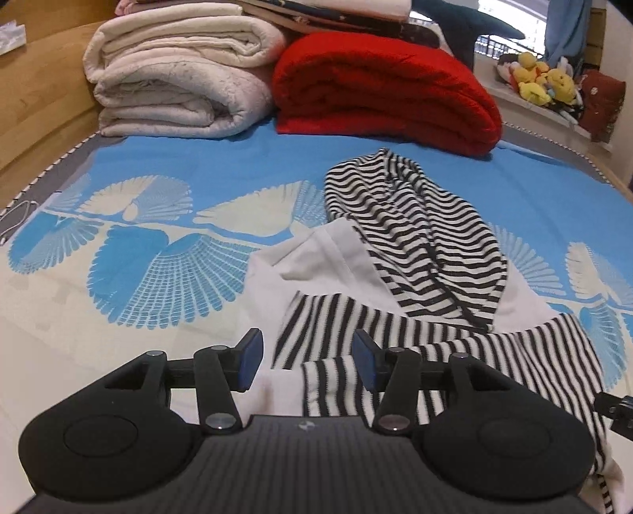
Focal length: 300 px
What is the distance between the striped sleeve at pixel [336, 388] and the folded white blanket at pixel [178, 83], measured point to point, in millimetres?
707 millimetres
Find the real distance, not the image one, between point [313, 205] and the folded red blanket at pixel [383, 87]. [millimetres]
343 millimetres
If you measured straight from point [209, 339] to point [340, 146] with a ruler, what would you get, in millimetres?
497 millimetres
How far away does the striped sleeve at pixel [336, 388] sit from the point where this was shot, in millimetres?
224 millimetres
Which is further off, the folded white blanket at pixel [178, 83] or point [209, 339]?
the folded white blanket at pixel [178, 83]
In this picture, how far from the camera is the folded red blanket at pixel [383, 87], in millimetres?
537 millimetres
Point [313, 205] farther than point [508, 307] by, in millimetres?
139 millimetres
Find the depth of point [343, 37]. [millimetres]
517 millimetres
